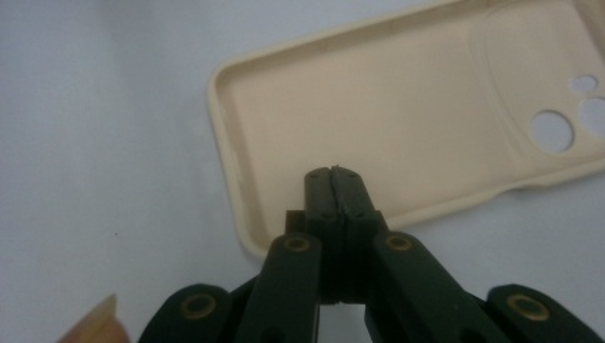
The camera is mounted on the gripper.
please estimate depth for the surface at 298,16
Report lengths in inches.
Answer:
5.5 in.
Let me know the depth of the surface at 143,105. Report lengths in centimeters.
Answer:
13.5 cm.
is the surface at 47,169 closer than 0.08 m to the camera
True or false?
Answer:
False.
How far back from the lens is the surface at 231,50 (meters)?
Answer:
0.138 m.
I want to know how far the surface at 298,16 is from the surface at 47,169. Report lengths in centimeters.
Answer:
12.8 cm.
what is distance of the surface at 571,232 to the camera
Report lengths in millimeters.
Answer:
116 mm.
